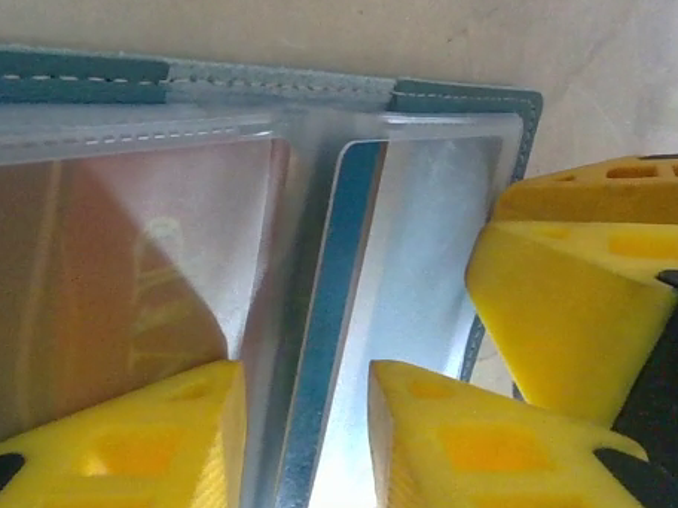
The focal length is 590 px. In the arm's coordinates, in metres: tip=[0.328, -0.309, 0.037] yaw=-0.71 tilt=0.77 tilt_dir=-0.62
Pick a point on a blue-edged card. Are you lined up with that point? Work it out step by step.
Blue-edged card: pixel (330, 303)
Going straight down, the gripper lands at: (267, 363)
Error right in the image ≈ 0.015 m
Error up in the image ≈ 0.005 m
Image right, in the arm's axes = (cos(yaw), sin(yaw)) = (cos(-0.71), sin(-0.71)) = (0.758, -0.652)
Image up, in the arm's axes = (-sin(yaw), cos(yaw)) = (0.652, 0.758)
Move = error right × image right + error up × image up = 0.015 × (0.758, -0.652) + 0.005 × (0.652, 0.758) = (0.015, -0.006) m
New position = tip + move = (0.328, -0.309) + (0.015, -0.006) = (0.343, -0.315) m
Distance to move = √(0.015² + (-0.006)²) = 0.016 m
Lined up (within 0.02 m)? 0.016 < 0.02, so yes
